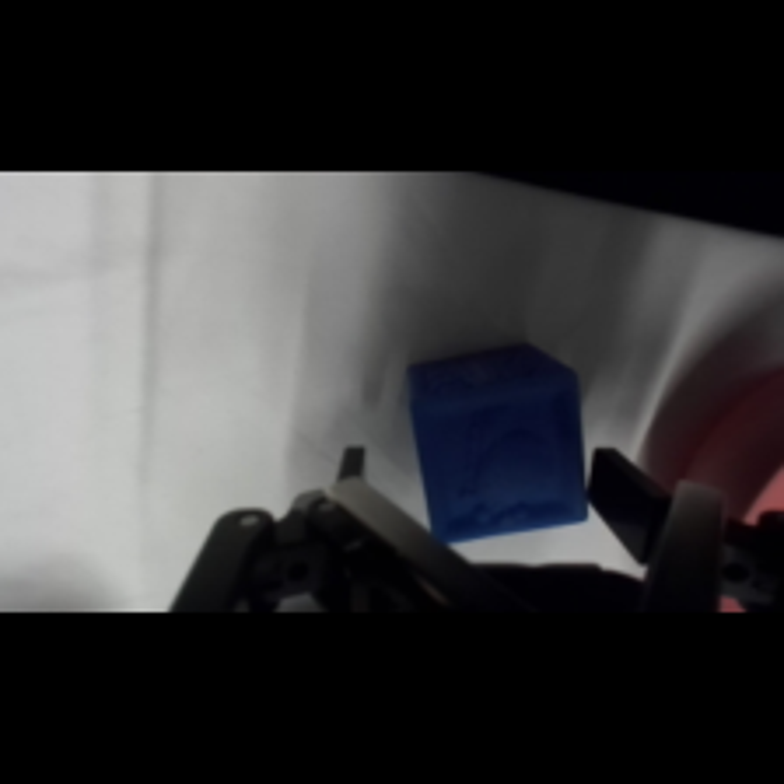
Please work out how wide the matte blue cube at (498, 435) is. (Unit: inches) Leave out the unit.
2.1
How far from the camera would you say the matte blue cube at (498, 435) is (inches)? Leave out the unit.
5.7
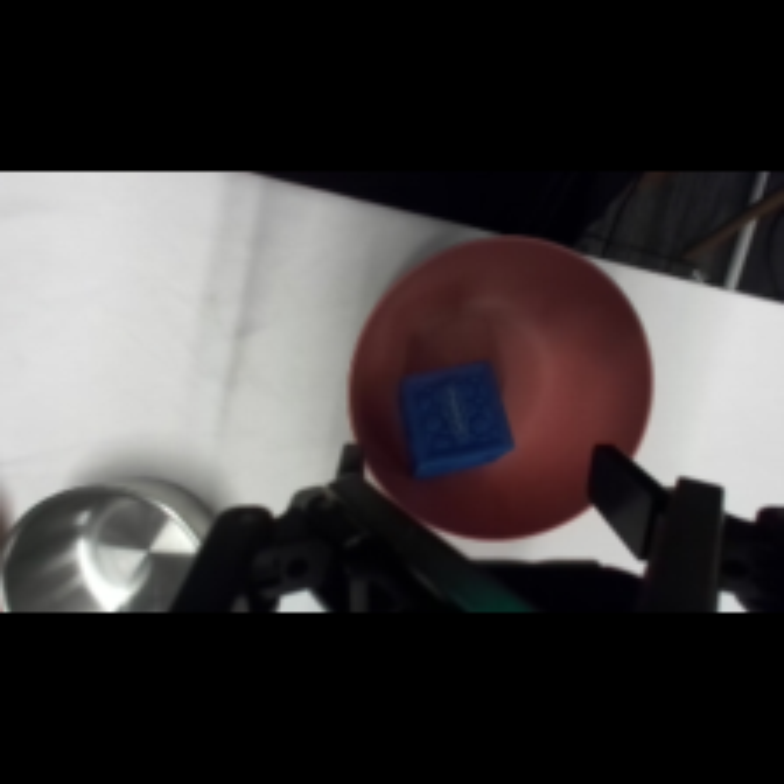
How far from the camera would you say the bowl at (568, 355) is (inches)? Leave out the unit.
11.3
